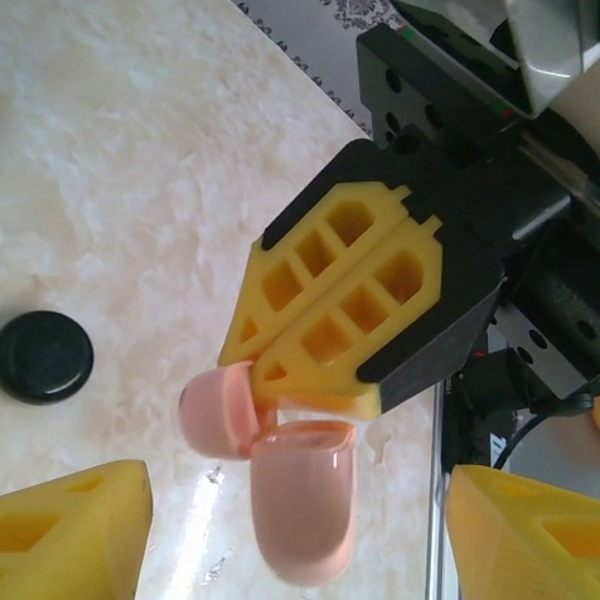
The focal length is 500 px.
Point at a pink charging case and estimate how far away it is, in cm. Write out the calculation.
Position in the image: (300, 460)
Edges: (226, 367), (350, 556)
Size in the image = √((350 - 226)² + (556 - 367)²) = 226 px
Physical size ≈ 4.6 cm
Depth = focal length × physical size / size in the image = 500 × 4.6 / 226 = 10.2 cm
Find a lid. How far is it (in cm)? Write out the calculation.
Position in the image: (43, 356)
Edges: (42, 310), (42, 403)
Size in the image = 403 - 310 = 93 px
Physical size ≈ 4.8 cm
Depth = focal length × physical size / size in the image = 500 × 4.8 / 93 = 25.8 cm
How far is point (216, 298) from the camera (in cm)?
35.7
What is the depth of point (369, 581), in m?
0.359
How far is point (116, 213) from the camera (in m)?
0.326
